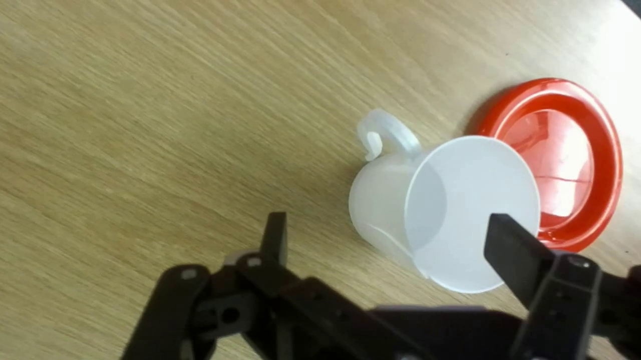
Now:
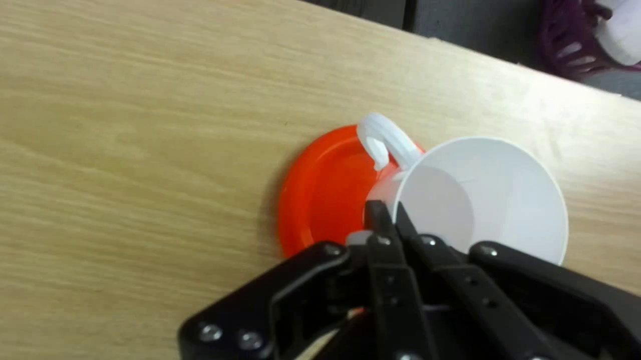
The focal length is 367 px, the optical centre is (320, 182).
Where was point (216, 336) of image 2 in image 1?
on the gripper
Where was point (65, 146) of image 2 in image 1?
out of view
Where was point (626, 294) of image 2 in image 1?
on the gripper
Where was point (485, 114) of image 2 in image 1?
out of view
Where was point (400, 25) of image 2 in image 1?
hidden
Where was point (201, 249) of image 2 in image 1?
hidden
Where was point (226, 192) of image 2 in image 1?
[436, 94]
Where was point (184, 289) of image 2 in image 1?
hidden
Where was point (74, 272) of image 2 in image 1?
[290, 109]
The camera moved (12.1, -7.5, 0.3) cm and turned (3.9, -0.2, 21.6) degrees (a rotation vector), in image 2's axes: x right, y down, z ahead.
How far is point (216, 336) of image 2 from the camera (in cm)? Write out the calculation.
Same point in image 1: it moves with the camera, so can't triangulate
Depth by eye ≈ 8.4 cm
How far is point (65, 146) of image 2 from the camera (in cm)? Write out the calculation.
Same point in image 1: out of view, so can't triangulate
Depth by eye ≈ 23.6 cm
